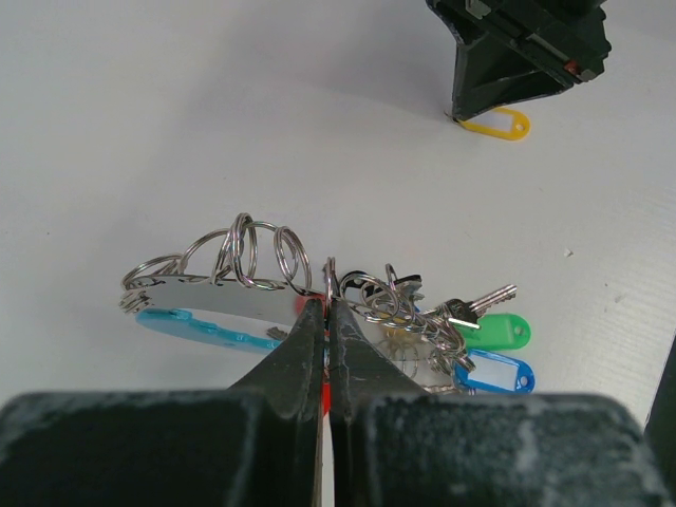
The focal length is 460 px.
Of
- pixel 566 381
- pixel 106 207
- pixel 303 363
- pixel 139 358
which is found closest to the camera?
pixel 303 363

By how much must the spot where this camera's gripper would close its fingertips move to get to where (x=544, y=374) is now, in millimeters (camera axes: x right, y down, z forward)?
(125, 53, 118)

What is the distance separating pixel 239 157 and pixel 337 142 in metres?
0.074

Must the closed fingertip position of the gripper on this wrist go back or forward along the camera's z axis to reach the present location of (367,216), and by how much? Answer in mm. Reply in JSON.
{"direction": "forward", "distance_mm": 161}

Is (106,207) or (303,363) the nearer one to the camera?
(303,363)

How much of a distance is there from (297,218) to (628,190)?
0.716 feet

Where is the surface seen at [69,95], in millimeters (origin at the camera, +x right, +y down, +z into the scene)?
(-225, -132, 376)

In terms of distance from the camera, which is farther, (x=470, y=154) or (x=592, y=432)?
(x=470, y=154)

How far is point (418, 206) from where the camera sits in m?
0.308

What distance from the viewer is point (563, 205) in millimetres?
296

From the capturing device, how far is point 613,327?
10.64 inches

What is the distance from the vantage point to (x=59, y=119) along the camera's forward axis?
37.0 centimetres

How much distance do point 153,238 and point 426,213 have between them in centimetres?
19.3

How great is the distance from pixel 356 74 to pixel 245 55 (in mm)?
93

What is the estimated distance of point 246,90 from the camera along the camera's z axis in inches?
13.98

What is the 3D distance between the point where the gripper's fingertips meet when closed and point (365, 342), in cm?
4.5

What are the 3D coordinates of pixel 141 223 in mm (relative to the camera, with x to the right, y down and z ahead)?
(-144, -22, 331)

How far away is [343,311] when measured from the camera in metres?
0.132

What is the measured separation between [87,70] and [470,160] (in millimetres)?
324

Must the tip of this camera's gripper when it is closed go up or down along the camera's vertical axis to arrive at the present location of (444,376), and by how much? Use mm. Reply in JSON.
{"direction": "down", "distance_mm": 54}

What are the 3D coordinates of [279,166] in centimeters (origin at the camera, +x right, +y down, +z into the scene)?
(-4.3, -6.3, 33.0)

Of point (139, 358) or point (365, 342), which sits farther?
point (139, 358)

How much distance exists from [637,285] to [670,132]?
0.111 meters

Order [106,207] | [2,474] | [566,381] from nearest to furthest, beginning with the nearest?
[2,474], [566,381], [106,207]

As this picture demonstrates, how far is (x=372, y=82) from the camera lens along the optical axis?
1.122 ft

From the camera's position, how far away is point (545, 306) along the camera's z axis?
0.278 m

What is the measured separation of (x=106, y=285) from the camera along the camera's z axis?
31.9cm
